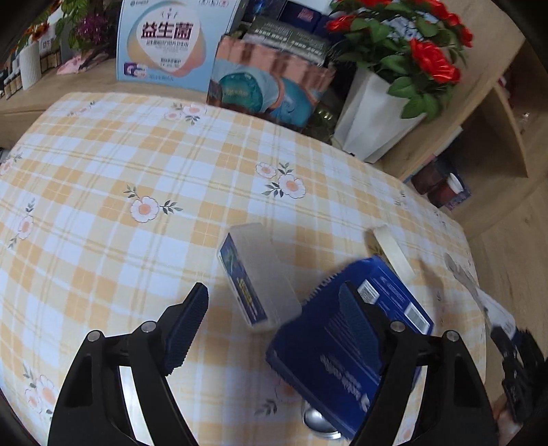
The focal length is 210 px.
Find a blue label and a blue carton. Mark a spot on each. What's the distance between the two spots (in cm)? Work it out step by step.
Blue label: at (256, 313), depth ≈ 13.8 cm
Blue carton: at (312, 352), depth ≈ 12.5 cm
Gap across the image ≈ 4.7 cm
Depth gap = 13.8 - 12.5 = 1.3 cm
Distance = √(gap across the image² + depth gap²) = √(4.7² + 1.3²) = 4.9 cm
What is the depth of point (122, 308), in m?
0.131
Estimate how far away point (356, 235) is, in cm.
26.6
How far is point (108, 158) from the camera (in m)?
0.187
